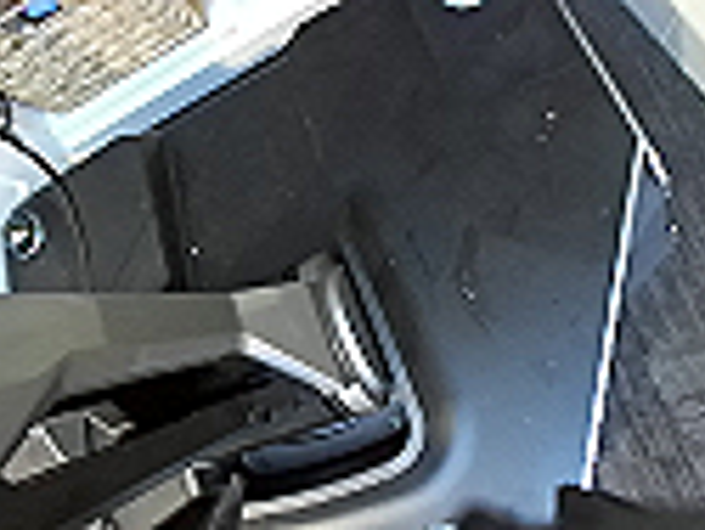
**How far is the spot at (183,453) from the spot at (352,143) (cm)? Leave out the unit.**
32.2

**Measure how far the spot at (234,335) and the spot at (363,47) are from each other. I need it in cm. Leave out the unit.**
32.8

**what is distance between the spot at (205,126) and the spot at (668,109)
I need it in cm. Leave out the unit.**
56.4

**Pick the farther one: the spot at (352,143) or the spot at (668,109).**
spot at (668,109)

